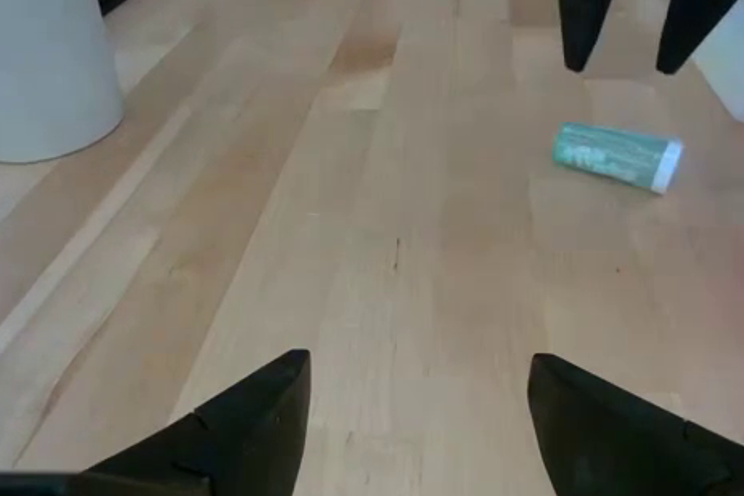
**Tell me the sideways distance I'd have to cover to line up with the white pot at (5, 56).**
Left 8.2 inches

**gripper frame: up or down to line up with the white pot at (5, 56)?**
Up

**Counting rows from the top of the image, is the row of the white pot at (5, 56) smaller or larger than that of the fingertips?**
Smaller

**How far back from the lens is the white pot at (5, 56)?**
About 10.7 inches

